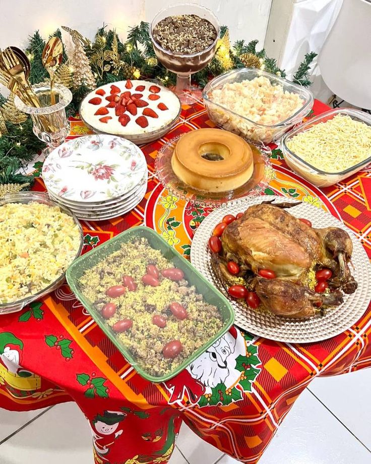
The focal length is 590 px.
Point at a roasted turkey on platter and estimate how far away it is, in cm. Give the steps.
Position in the image: (285, 262)
Edge pixels: (219, 244), (356, 283)
Apparent span = sqrt((356 - 219)**2 + (283 - 244)**2) = 142 px
Physical span ~ 30.0 cm
Distance = focal length * physical span / apparent span = 590 * 30.0 / 142 = 124.6 cm
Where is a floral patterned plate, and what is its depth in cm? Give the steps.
Position in the image: (94, 169)
Edge pixels: (42, 176), (145, 162)
Apparent span = sqrt((145 - 42)**2 + (176 - 162)**2) = 104 px
Physical span ~ 25.4 cm
Distance = focal length * physical span / apparent span = 590 * 25.4 / 104 = 144.1 cm
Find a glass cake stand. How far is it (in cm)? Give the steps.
Position in the image: (211, 196)
Edge pixels: (157, 176), (268, 182)
Apparent span = sqrt((268 - 157)**2 + (182 - 176)**2) = 111 px
Physical span ~ 28.9 cm
Distance = focal length * physical span / apparent span = 590 * 28.9 / 111 = 153.6 cm
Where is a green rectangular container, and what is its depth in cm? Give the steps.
Position in the image: (178, 263)
Edge pixels: (82, 255), (225, 332)
Apparent span = sqrt((225 - 82)**2 + (332 - 255)**2) = 162 px
Physical span ~ 32.9 cm
Distance = focal length * physical span / apparent span = 590 * 32.9 / 162 = 119.8 cm
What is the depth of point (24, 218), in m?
1.307
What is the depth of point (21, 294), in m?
1.205
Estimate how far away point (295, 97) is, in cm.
167.4
